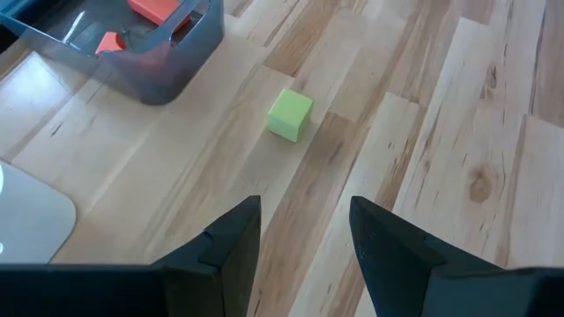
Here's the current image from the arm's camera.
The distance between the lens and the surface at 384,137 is 26 cm.
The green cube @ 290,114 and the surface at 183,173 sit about 10 cm from each other.
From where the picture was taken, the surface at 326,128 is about 27 cm away.
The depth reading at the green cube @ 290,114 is 24 cm.
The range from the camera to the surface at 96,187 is 24 cm.
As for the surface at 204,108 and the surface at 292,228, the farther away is the surface at 204,108.
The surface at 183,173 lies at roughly 24 cm from the camera.
